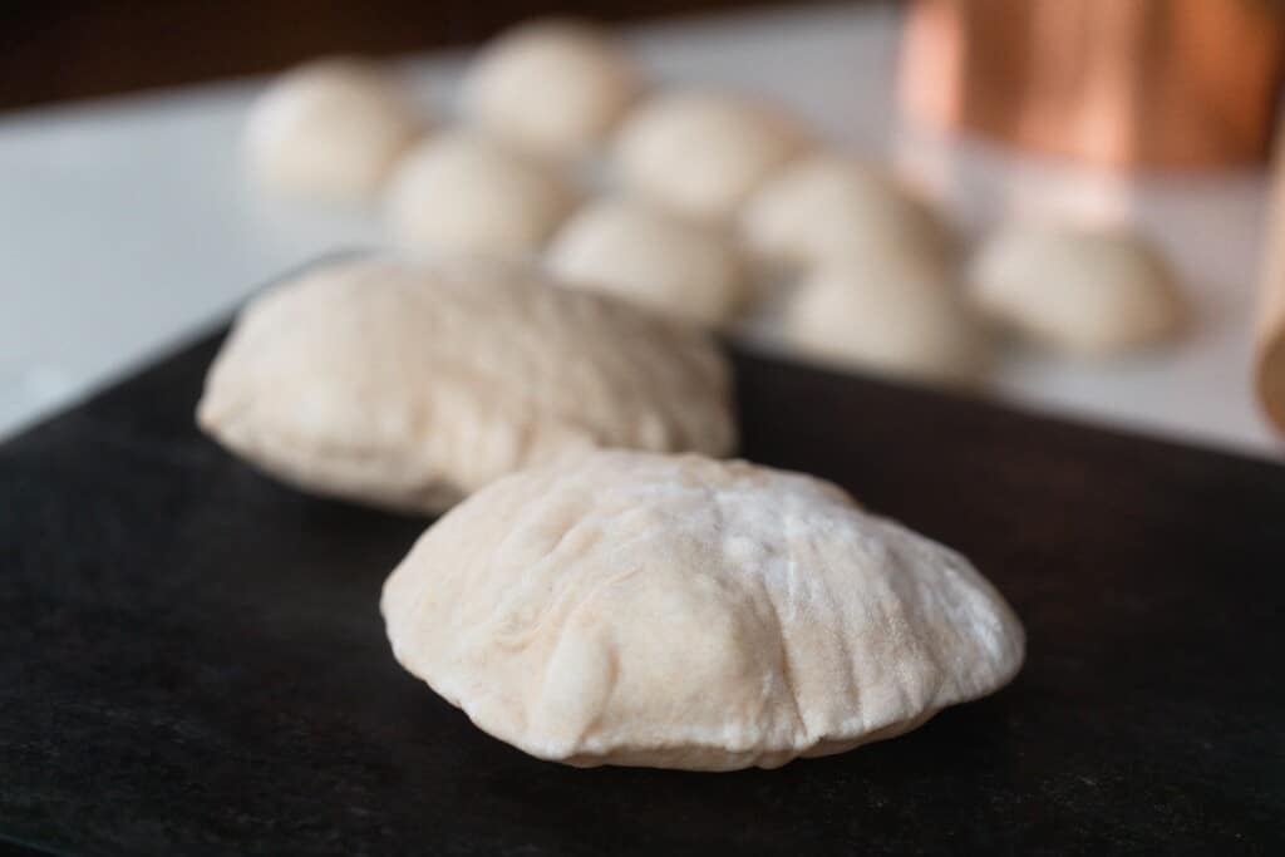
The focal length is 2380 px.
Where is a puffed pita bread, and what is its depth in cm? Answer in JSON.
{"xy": [690, 616], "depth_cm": 51.0}
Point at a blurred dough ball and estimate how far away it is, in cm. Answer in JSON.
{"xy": [1077, 287], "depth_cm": 79.4}
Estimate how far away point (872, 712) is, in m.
0.511
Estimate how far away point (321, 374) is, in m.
0.602
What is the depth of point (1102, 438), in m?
0.661
